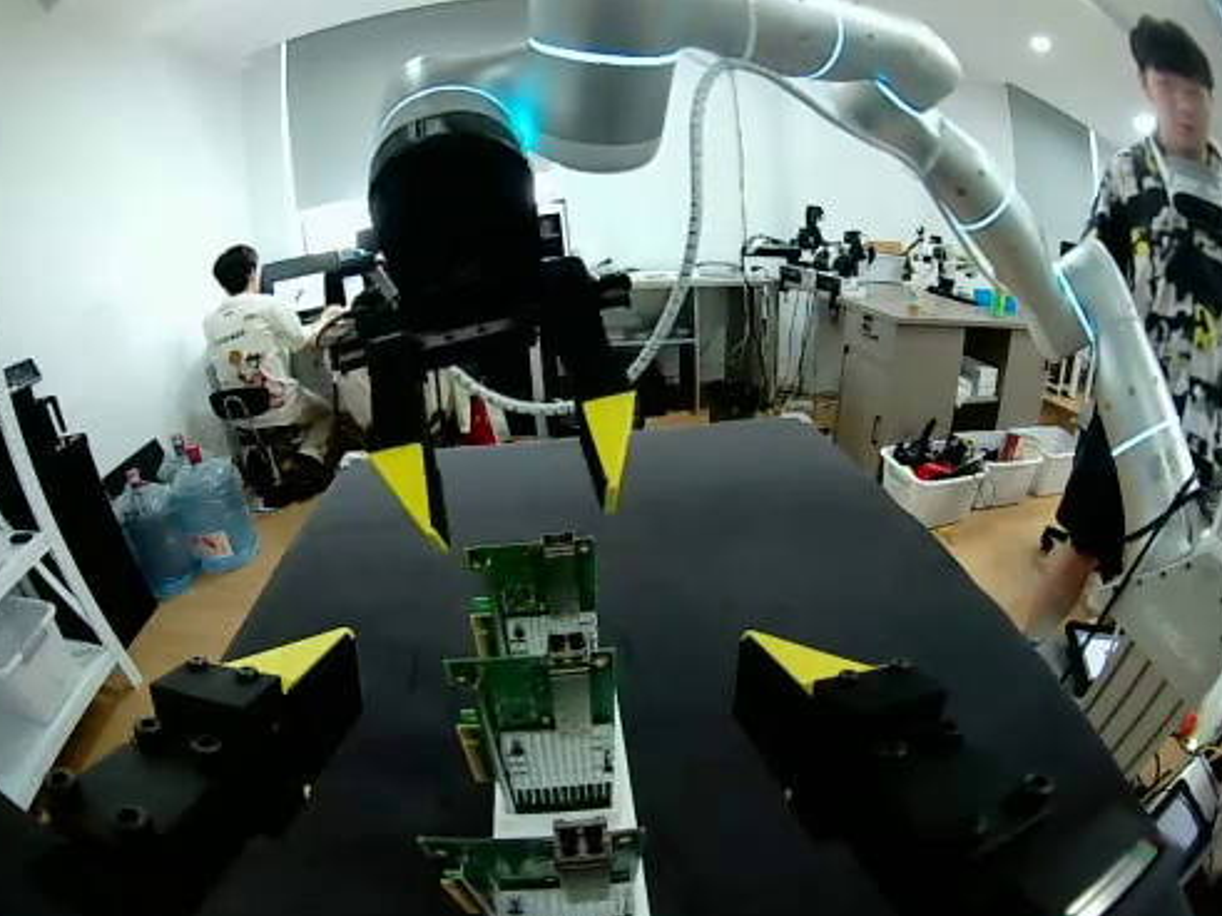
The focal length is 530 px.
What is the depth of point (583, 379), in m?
0.20
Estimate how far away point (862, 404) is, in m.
1.86
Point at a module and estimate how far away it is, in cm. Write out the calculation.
Pixel: (538, 603)
Edge pixels: (473, 602), (597, 589)
Size in pixels = sqrt((597 - 473)^2 + (602 - 589)^2) = 125 px
Real size ≈ 6.5 cm
Distance = focal length * real size / size in pixels = 530 * 6.5 / 125 = 27.6 cm
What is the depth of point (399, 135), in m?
0.18
